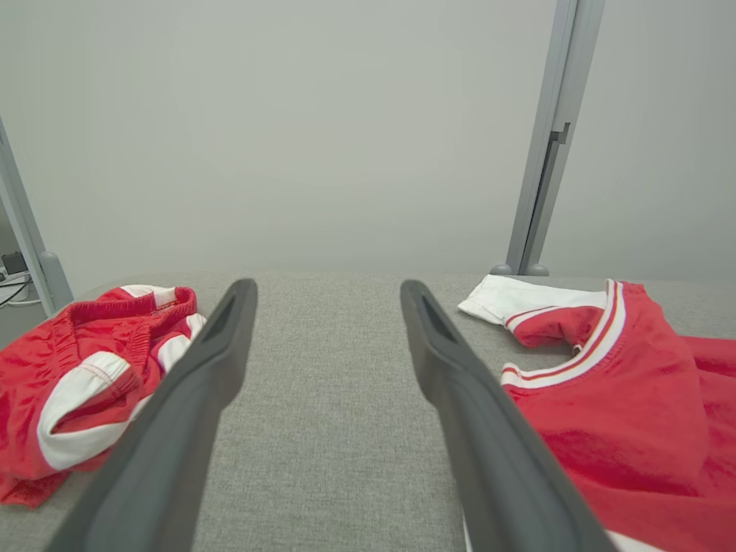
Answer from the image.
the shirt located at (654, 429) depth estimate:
21.1 cm
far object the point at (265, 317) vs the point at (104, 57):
the point at (104, 57)
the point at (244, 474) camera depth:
21.4 cm
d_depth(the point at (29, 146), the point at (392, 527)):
45.7 cm
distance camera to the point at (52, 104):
61.5 cm
